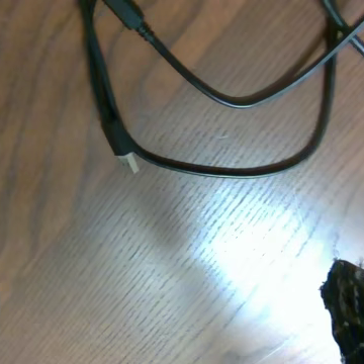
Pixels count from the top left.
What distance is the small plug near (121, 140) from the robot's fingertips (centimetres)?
11.9 cm.

